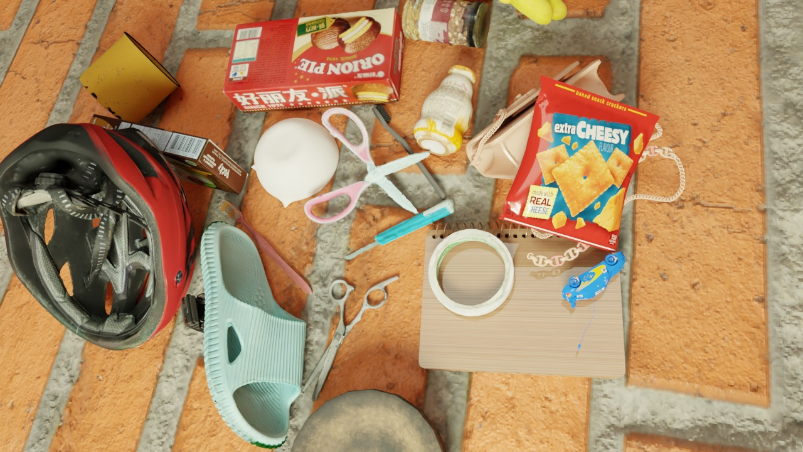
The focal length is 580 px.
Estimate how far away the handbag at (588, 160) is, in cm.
65.5
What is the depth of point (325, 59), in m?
0.754
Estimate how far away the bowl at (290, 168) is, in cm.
74.9
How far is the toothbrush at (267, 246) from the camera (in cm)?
73.2
